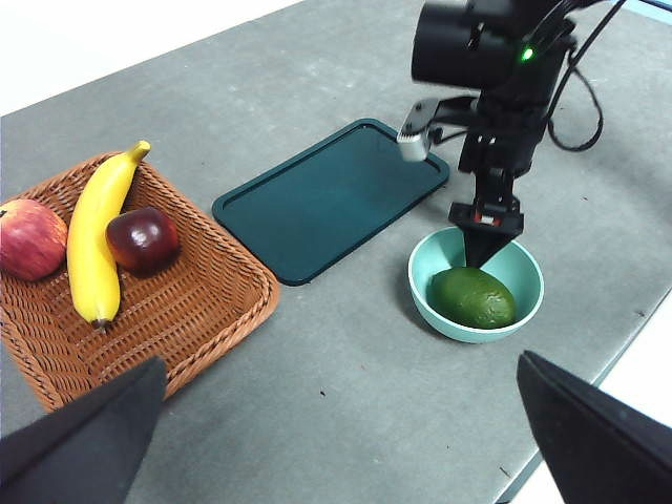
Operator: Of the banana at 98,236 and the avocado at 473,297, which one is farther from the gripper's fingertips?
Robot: The banana
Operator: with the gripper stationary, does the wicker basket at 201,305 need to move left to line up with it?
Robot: Nope
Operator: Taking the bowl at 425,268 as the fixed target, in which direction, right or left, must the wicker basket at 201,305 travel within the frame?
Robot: Right
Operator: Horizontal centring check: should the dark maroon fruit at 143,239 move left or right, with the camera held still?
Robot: Right
